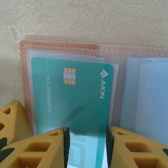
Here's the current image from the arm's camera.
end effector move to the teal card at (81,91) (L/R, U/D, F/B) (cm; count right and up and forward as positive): -0.5, 2.6, 1.1
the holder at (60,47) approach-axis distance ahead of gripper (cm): 2.7
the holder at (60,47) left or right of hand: left
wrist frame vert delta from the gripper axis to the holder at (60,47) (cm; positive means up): 5.2
